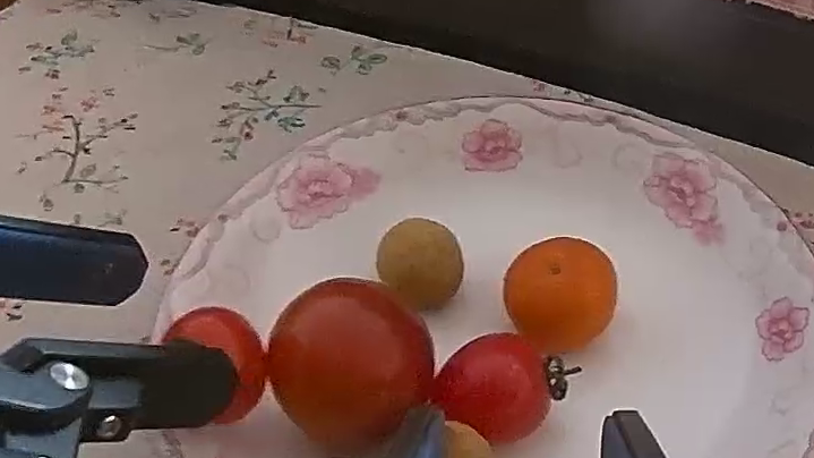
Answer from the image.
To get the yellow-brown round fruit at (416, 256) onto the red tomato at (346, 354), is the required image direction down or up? down
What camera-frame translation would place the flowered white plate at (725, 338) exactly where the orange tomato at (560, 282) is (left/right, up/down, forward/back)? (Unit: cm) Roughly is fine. left by 5, up by 2, back by 1
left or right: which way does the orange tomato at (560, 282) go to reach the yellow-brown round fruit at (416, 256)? left
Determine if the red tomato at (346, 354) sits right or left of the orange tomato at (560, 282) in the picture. left
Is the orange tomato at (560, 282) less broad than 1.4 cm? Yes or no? no
